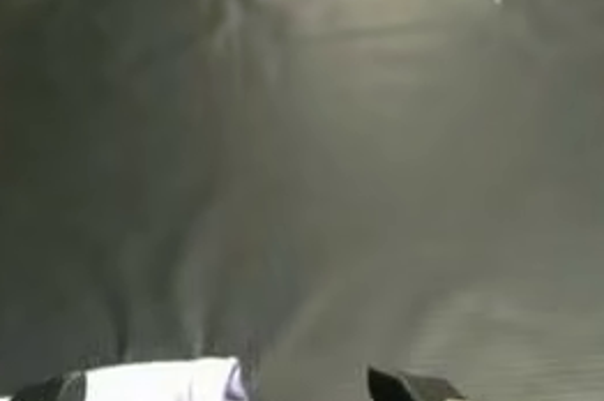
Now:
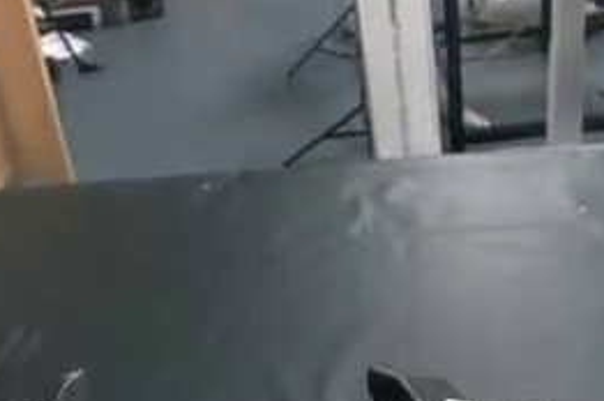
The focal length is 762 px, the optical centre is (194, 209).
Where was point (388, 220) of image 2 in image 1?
[258, 26]
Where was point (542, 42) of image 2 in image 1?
out of view
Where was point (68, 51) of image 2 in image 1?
out of view
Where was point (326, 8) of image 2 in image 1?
out of view
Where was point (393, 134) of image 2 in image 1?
out of view
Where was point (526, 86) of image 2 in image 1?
out of view
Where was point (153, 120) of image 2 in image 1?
out of view
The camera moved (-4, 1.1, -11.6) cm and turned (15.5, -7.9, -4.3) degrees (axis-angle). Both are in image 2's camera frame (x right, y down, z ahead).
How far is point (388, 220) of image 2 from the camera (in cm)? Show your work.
Match in image 1: (258, 26)
Lens distortion: small
With the camera's turn undone = (258, 26) rotated by (-15.5, 7.9, 4.3) degrees = (369, 243)
Parallax in y = 243 - 220 = 23 px
Pixels from centre = 243 - 209 = 34 px
Depth = (focal length * move down - pixels from centre * move ahead) / parallax = (762 * 1.1 - 34 * (-11.6)) / 23 = (838.2 - (-394.4)) / 23 = 1232.6 / 23 = 53.6 cm
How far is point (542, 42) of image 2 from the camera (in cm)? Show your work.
Match in image 1: out of view, so can't triangulate
Estimated depth ~ 317.0 cm
